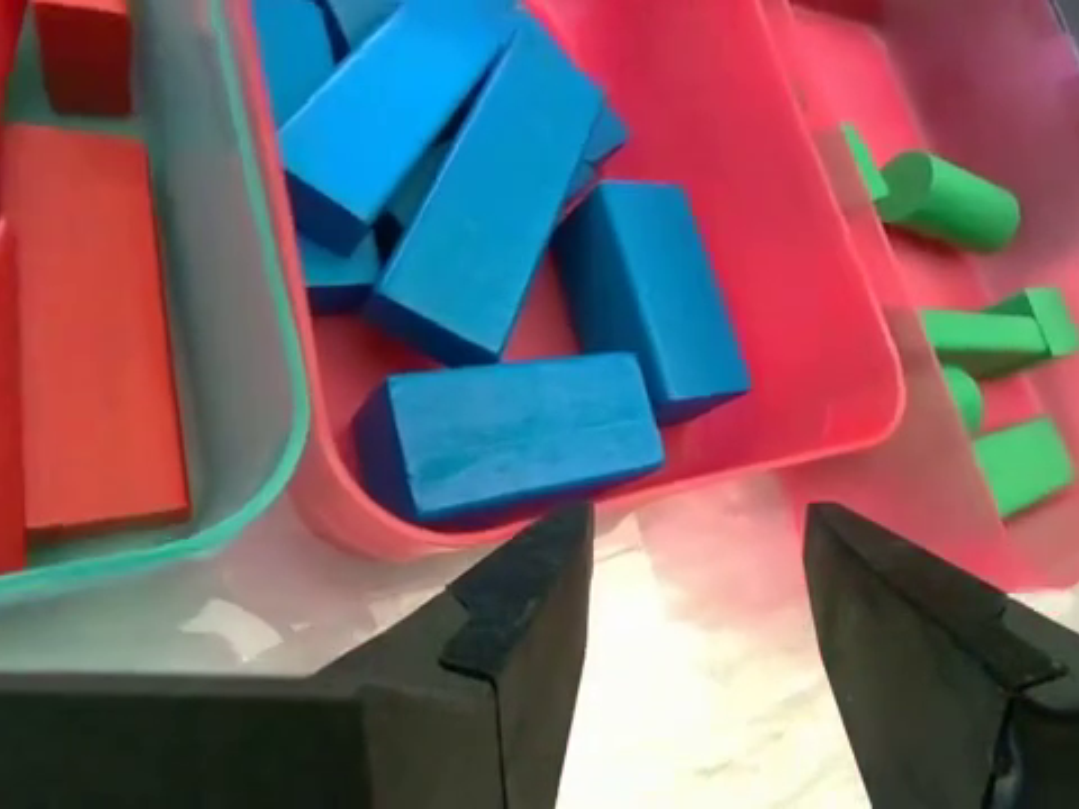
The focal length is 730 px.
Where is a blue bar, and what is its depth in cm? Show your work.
Position in the image: (630, 255)
Edges: (573, 325), (713, 276)
Size in pixels = √((713 − 573)² + (325 − 276)²) = 148 px
Real size ≈ 4.0 cm
Distance from the camera = focal length × real size / size in pixels = 730 × 4.0 / 148 = 19.7 cm
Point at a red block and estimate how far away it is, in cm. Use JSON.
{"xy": [104, 468], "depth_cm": 12.6}
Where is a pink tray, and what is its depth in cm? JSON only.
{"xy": [954, 79], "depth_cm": 33.1}
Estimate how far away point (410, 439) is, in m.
0.141
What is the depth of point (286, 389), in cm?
9.7
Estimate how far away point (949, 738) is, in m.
0.065
